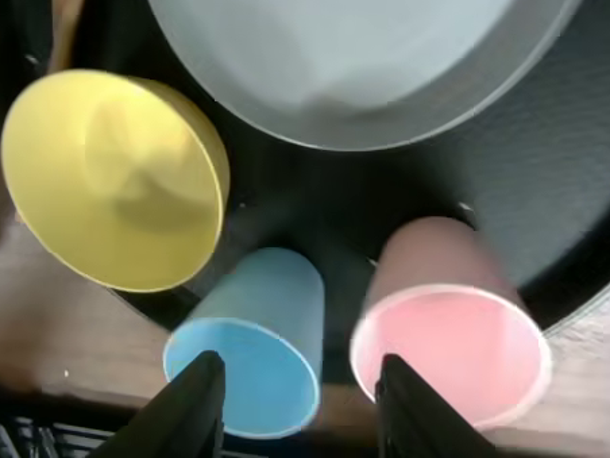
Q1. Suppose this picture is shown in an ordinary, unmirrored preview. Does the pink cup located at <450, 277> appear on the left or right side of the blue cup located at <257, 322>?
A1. right

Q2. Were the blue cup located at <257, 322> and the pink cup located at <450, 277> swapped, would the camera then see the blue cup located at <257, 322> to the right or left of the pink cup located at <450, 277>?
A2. right

